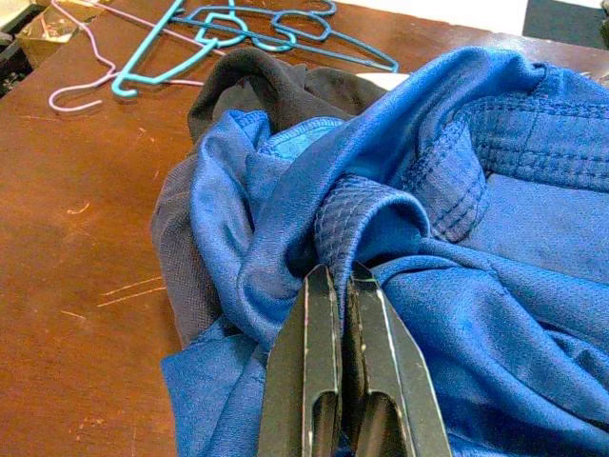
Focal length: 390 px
Question: Estimate the distance from the camera to the spot at <454, 133>.
(A) 13.8 cm
(B) 6.8 cm
Answer: (A)

Question: How far away from the viewer does the spot at <498, 250> sit?
(A) 13.1 cm
(B) 24.5 cm
(C) 7.0 cm
Answer: (A)

Question: Distance of the spot at <289, 227> from the lens?
(A) 33.2 cm
(B) 10.9 cm
(C) 57.8 cm
(D) 19.0 cm
Answer: (B)

Question: Work out how far the spot at <40, 107> is from the camera's viewpoint.
(A) 40.8 cm
(B) 10.2 cm
(C) 20.4 cm
Answer: (A)

Question: Tell me if the spot at <133, 17> is nearer to the camera than 110 cm.
(A) Yes
(B) No
Answer: (A)

